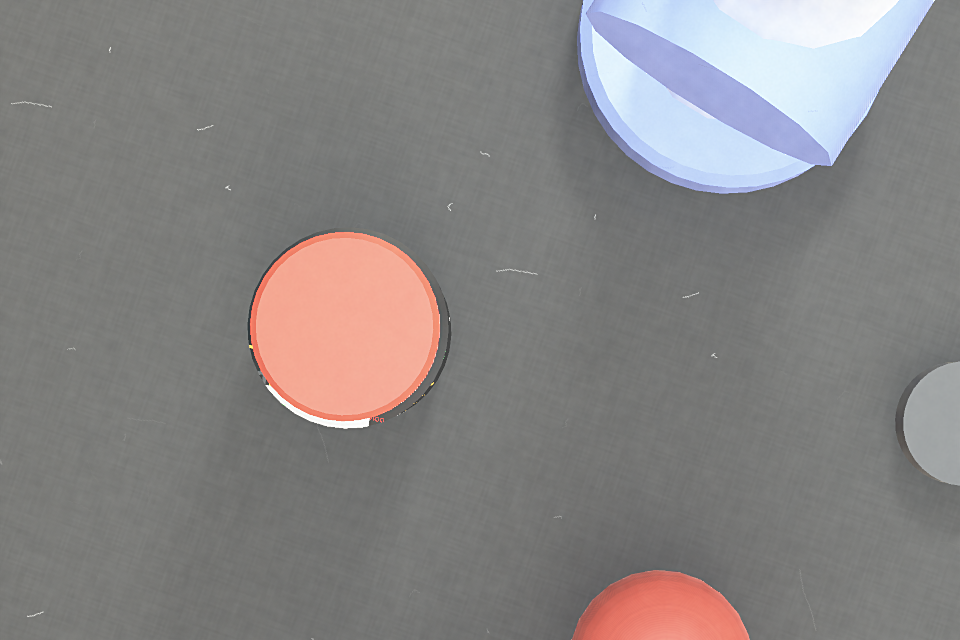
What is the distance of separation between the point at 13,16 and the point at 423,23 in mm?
150

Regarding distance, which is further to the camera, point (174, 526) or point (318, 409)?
point (174, 526)

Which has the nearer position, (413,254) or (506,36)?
(413,254)

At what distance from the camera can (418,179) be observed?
862 millimetres

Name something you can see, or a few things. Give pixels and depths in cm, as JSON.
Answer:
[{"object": "jar", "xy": [349, 328], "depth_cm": 76.1}]

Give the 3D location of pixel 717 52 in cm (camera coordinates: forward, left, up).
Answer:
(64.1, -6.5, 7.3)

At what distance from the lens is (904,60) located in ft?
2.832

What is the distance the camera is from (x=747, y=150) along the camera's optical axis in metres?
0.827

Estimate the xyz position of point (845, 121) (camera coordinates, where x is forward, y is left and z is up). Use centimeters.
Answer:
(66.2, -10.3, 5.6)

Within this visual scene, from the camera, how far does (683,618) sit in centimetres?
80.4

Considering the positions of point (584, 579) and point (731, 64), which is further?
point (584, 579)

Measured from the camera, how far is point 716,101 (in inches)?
27.26

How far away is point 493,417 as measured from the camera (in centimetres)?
86.0

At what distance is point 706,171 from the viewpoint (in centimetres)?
82.7

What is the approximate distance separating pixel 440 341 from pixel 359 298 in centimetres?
3.4

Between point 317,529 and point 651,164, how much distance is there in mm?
180

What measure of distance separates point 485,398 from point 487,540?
5.2cm

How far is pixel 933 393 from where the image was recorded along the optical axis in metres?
0.843
